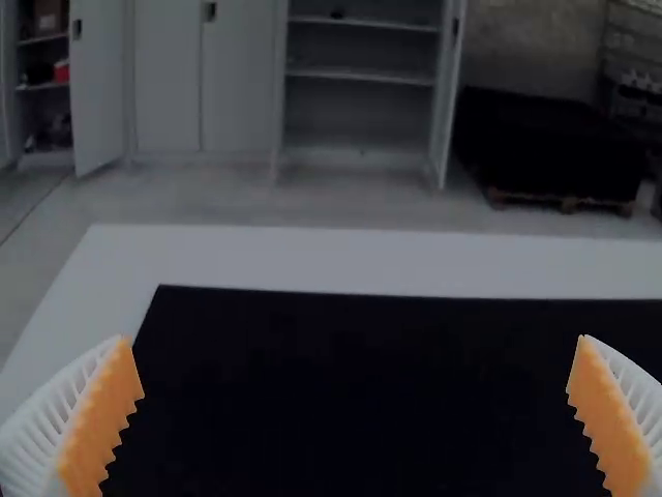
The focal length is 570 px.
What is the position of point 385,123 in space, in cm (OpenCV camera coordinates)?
(17.5, -96.9, 401.4)

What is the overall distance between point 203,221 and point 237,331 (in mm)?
2176

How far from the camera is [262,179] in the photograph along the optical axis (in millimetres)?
3406

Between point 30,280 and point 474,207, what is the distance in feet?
8.10

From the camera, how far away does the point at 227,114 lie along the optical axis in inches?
134.51

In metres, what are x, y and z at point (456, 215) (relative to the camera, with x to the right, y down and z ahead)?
(0.534, -0.239, 3.154)

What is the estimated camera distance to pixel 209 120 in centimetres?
342.5

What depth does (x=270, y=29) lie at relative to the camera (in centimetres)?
315.4

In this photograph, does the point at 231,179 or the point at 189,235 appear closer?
the point at 189,235

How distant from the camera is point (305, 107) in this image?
12.856 ft

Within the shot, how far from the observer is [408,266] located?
3.332 ft

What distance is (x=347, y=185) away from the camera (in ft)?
11.18

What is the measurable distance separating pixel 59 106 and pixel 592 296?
3982 mm

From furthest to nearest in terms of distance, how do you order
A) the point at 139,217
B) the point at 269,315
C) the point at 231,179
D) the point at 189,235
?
the point at 231,179 → the point at 139,217 → the point at 189,235 → the point at 269,315

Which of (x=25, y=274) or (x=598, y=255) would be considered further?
(x=25, y=274)

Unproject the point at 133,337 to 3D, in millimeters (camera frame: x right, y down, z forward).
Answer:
(-332, 114, 768)

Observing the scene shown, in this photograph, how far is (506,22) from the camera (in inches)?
145.96

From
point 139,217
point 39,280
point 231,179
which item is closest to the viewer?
point 39,280

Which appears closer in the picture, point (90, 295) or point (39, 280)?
point (90, 295)

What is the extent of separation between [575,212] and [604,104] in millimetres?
1131

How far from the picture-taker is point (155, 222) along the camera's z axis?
2.81 meters

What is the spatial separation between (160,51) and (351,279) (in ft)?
9.38

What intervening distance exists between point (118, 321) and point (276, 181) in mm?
2642
